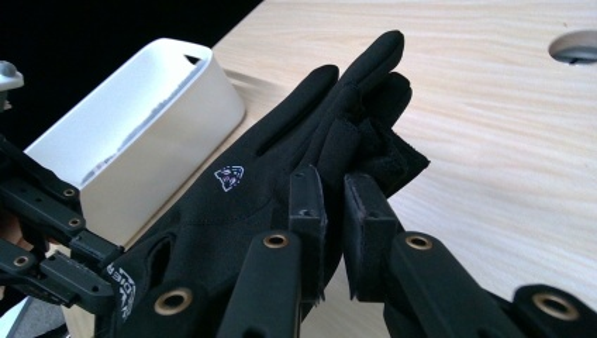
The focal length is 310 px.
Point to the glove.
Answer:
[233, 211]

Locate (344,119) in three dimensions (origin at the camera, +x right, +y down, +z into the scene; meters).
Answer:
(0.016, -0.018, 0.107)

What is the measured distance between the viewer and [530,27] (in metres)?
0.313

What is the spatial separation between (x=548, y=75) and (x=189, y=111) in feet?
1.176

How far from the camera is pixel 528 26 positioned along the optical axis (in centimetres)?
31.5

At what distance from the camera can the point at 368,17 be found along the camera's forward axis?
44.7cm

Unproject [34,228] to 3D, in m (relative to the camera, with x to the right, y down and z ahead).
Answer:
(-0.156, 0.035, 0.179)

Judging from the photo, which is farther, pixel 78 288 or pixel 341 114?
pixel 78 288

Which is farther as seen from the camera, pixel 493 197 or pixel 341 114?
pixel 493 197

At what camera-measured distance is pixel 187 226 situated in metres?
0.126

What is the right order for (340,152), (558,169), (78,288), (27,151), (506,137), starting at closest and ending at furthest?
1. (340,152)
2. (78,288)
3. (558,169)
4. (506,137)
5. (27,151)

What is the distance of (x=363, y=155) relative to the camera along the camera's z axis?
0.340 feet

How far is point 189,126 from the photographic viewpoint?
356 millimetres

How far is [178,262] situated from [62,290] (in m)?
0.080

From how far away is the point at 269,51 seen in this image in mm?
506

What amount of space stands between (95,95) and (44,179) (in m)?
0.326

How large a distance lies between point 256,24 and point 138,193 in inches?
15.89

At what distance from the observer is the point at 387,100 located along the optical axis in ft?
0.402
